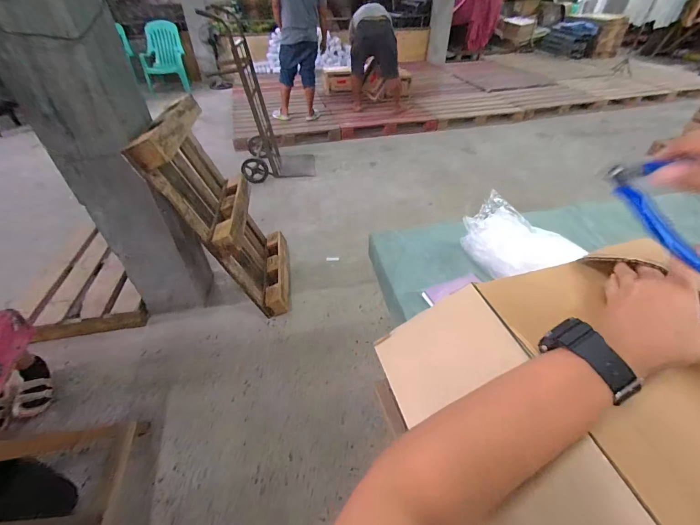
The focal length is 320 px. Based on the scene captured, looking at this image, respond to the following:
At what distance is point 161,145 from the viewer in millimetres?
1186

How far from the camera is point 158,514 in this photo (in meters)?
1.112

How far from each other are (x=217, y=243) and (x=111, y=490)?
0.937 metres

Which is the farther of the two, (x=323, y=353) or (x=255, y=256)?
(x=255, y=256)

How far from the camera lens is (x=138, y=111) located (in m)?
1.307

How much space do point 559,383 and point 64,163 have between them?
159.5 cm

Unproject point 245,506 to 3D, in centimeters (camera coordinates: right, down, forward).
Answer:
(-37.9, 87.9, 116.2)

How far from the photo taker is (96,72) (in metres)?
1.112

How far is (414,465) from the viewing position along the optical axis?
0.225m

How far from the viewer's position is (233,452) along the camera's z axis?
1.271 m

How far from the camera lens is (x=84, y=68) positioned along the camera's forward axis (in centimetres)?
108.7

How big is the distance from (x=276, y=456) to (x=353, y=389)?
0.400m

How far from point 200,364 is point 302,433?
668mm

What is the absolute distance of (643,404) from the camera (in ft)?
0.884

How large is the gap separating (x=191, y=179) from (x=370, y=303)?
107.7 centimetres

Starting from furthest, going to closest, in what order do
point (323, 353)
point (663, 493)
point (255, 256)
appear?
1. point (255, 256)
2. point (323, 353)
3. point (663, 493)

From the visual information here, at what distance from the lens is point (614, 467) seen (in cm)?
24.2

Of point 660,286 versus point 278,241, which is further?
point 278,241

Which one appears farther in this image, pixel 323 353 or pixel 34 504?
pixel 323 353

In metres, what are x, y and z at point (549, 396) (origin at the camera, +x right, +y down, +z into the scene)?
(0.155, 0.105, 0.252)

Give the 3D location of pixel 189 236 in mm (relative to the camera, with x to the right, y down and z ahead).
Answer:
(-802, -130, 1611)

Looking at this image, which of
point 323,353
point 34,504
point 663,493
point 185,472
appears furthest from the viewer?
point 323,353

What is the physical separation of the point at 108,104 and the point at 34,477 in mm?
1199
